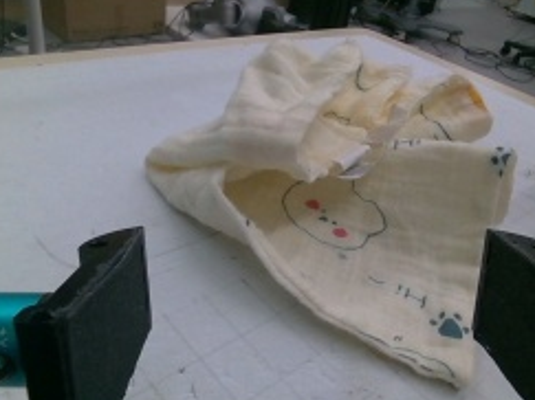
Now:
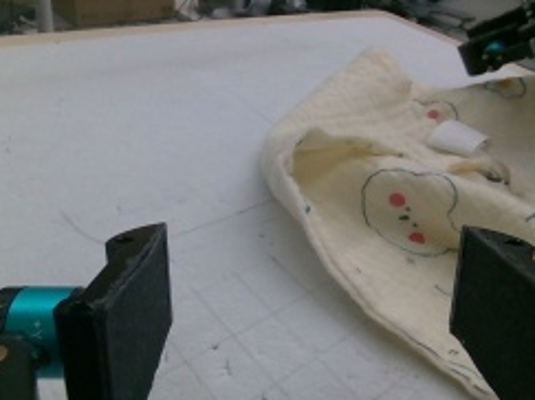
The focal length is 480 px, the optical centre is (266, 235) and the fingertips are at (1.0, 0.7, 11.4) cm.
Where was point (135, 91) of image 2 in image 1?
[115, 113]
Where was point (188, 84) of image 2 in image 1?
[167, 106]
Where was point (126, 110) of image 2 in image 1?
[105, 134]
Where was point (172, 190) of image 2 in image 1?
[147, 213]
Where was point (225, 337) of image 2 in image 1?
[192, 360]
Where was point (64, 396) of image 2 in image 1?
out of view
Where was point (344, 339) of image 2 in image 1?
[310, 360]
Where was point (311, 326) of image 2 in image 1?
[278, 347]
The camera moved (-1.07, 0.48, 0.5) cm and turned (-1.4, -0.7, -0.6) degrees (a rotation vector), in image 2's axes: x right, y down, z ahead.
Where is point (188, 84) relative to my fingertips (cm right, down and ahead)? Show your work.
In image 1: (167, 106)
Lens distortion: small
Corrected for the turn = (167, 106) rotated by (1.4, 0.7, 0.6) degrees = (174, 93)
Disparity in x = 174 - 188 = -14 px
Pixels from centre = 174 - 266 = -92 px
Depth = (focal length * move right - pixels from centre * move ahead) / disparity = (480 * (-1.07) - (-92) * 0.5) / (-14) = (-513.6 - (-46)) / (-14) = -467.6 / (-14) = 33.4 cm
Right of the camera = (x - centre x) * depth / focal length = (188 - 266) * 33.4 / 480 = -5.4 cm
Down from the camera = (y - centre y) * depth / focal length = (84 - 235) * 33.4 / 480 = -10.5 cm
From the fingertips = (right, down, depth) - fingertips = (-5.4, -10.5, 33.4) - (1.0, 0.7, 11.4) = (-6.4, -11.2, 22.0) cm
Between the fingers? no
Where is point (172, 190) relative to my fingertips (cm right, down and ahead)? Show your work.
In image 1: (147, 213)
Lens distortion: small
Corrected for the turn = (147, 213) rotated by (1.4, 0.7, 0.6) degrees = (153, 200)
Disparity in x = 153 - 172 = -19 px
Pixels from centre = 153 - 266 = -113 px
Depth = (focal length * move right - pixels from centre * move ahead) / disparity = (480 * (-1.07) - (-113) * 0.5) / (-19) = (-513.6 - (-56.5)) / (-19) = -457.1 / (-19) = 24.1 cm
Right of the camera = (x - centre x) * depth / focal length = (172 - 266) * 24.1 / 480 = -4.7 cm
Down from the camera = (y - centre y) * depth / focal length = (190 - 235) * 24.1 / 480 = -2.3 cm
From the fingertips = (right, down, depth) - fingertips = (-4.7, -2.3, 24.1) - (1.0, 0.7, 11.4) = (-5.7, -3.0, 12.7) cm
Between the fingers? no
